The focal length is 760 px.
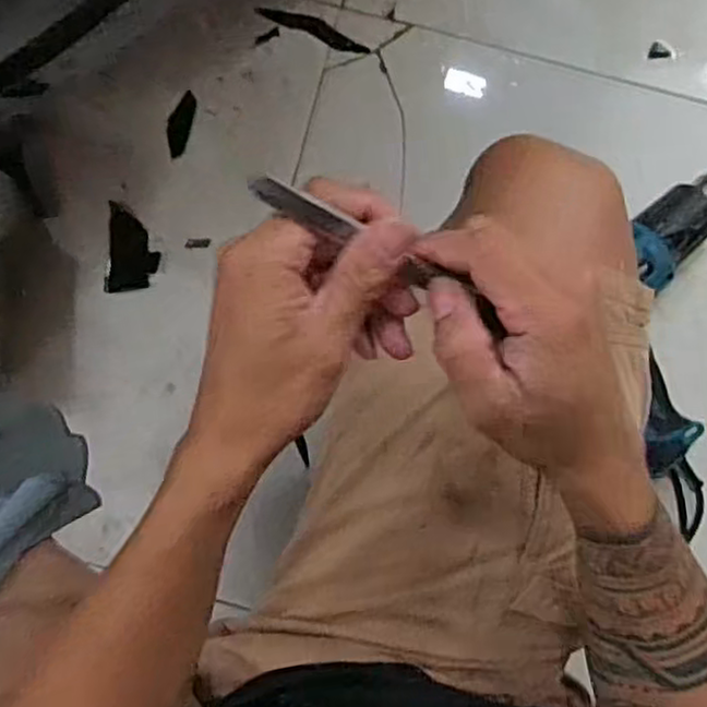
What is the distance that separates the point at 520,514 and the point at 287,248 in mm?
221

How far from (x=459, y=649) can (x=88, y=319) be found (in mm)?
506

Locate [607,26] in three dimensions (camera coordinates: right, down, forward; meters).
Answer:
(0.248, -0.320, 0.741)

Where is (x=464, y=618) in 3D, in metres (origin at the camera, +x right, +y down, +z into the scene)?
(0.063, 0.150, 0.429)

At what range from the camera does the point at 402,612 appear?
442 mm

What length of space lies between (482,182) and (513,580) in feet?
0.794

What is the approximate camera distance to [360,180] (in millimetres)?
748

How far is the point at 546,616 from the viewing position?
41.9 centimetres

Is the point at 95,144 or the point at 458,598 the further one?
the point at 95,144

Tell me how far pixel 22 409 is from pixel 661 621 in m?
0.477

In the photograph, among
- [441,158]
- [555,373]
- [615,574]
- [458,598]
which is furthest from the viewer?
[441,158]

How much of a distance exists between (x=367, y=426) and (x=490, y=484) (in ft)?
0.301

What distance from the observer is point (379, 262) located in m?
0.282

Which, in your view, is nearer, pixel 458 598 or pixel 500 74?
pixel 458 598

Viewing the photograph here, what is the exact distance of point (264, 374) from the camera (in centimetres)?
28.0

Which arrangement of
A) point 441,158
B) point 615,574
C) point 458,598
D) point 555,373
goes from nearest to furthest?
point 555,373 < point 615,574 < point 458,598 < point 441,158

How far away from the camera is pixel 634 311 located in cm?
45.6

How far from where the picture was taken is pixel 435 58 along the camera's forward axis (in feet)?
2.454

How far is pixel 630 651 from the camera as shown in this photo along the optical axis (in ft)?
1.160

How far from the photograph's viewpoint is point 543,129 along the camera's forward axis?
0.746 m

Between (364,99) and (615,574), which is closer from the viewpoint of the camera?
(615,574)

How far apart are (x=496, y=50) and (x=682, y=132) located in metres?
0.197

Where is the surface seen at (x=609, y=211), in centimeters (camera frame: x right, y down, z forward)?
(15.6, -8.7, 46.2)
